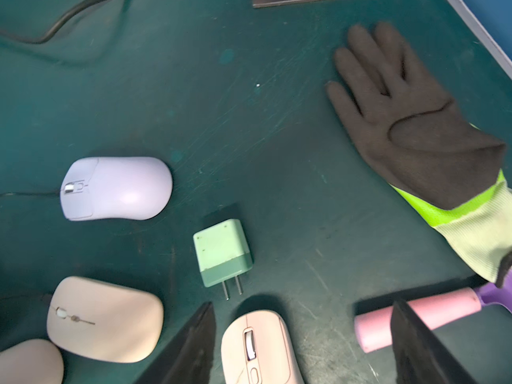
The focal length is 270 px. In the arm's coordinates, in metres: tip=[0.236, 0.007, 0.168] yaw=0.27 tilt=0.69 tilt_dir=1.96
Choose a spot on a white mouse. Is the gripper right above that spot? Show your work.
White mouse: pixel (111, 188)
Where the gripper would land: (314, 271)
Gap right in the image ≈ -0.191 m
Gap up in the image ≈ 0.071 m
Image right, in the arm's axes = (cos(yaw), sin(yaw)) = (cos(0.27), sin(0.27)) = (0.964, 0.267)
Image up, in the arm's axes = (-sin(yaw), cos(yaw)) = (-0.267, 0.964)
Move = gap right · image right + gap up · image up = -0.191 · (0.964, 0.267) + 0.071 · (-0.267, 0.964) = (-0.203, 0.017) m
New position = tip + move = (0.236, 0.007) + (-0.203, 0.017) = (0.033, 0.024) m
Distance to move = √((-0.203)² + 0.017²) = 0.204 m
Lined up (within 0.02 m)? 0.204 ≥ 0.02, so no
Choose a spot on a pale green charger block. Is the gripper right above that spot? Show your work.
Pale green charger block: pixel (224, 258)
Where the gripper would land: (314, 271)
Gap right in the image ≈ -0.080 m
Gap up in the image ≈ 0.012 m
Image right, in the arm's axes = (cos(yaw), sin(yaw)) = (cos(0.27), sin(0.27)) = (0.964, 0.267)
Image up, in the arm's axes = (-sin(yaw), cos(yaw)) = (-0.267, 0.964)
Move = gap right · image right + gap up · image up = -0.080 · (0.964, 0.267) + 0.012 · (-0.267, 0.964) = (-0.080, -0.010) m
New position = tip + move = (0.236, 0.007) + (-0.080, -0.010) = (0.156, -0.003) m
Distance to move = √((-0.080)² + (-0.010)²) = 0.081 m
Lined up (within 0.02 m)? 0.081 ≥ 0.02, so no
